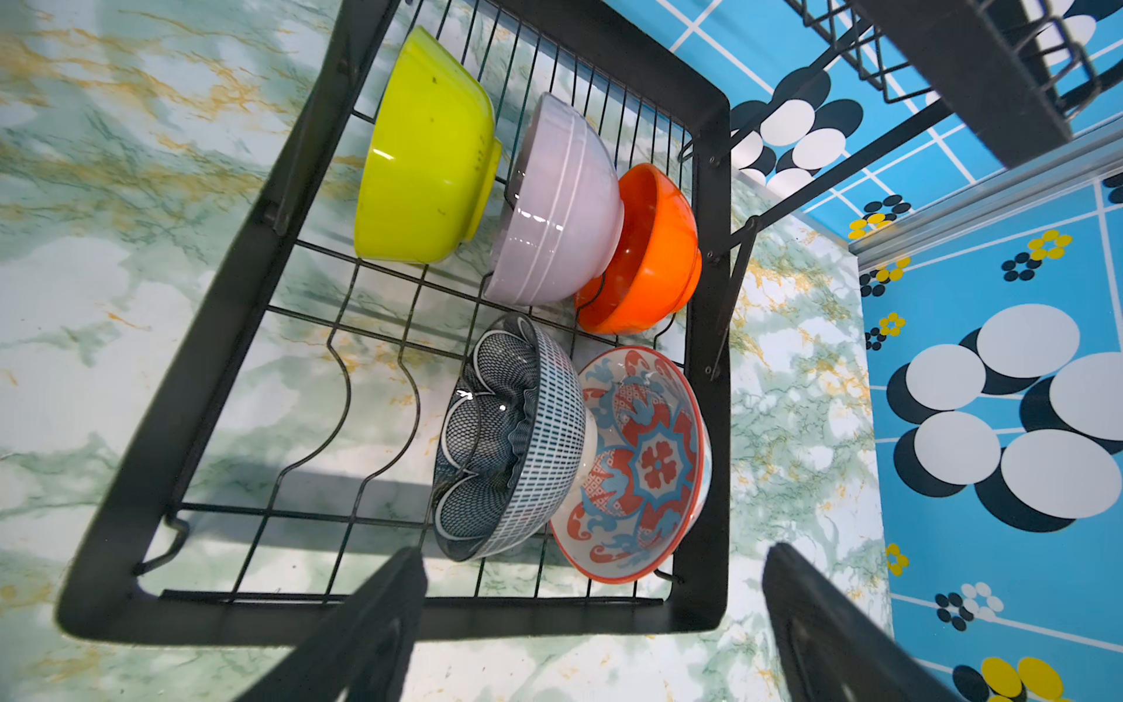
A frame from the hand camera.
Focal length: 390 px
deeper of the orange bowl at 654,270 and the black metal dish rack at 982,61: the orange bowl
